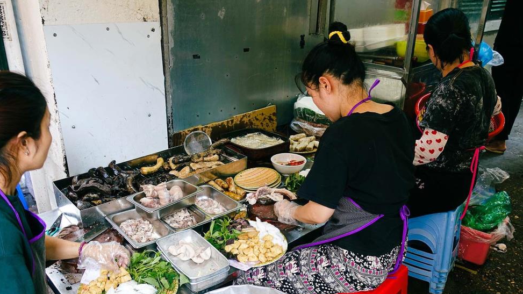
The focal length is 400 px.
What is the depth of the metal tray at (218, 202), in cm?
296.1
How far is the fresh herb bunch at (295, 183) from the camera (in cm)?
329.9
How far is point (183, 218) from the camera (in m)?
2.713
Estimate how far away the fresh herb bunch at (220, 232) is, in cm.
253.1
